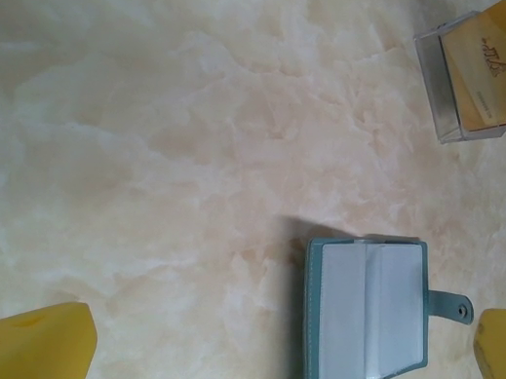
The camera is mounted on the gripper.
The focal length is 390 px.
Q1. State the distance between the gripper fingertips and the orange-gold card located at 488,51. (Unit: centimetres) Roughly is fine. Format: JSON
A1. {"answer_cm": 32}

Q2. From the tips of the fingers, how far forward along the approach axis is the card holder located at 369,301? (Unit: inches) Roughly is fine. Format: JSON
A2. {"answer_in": 6}

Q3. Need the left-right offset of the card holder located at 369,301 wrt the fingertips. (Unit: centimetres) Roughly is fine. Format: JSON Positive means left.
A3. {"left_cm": -6}

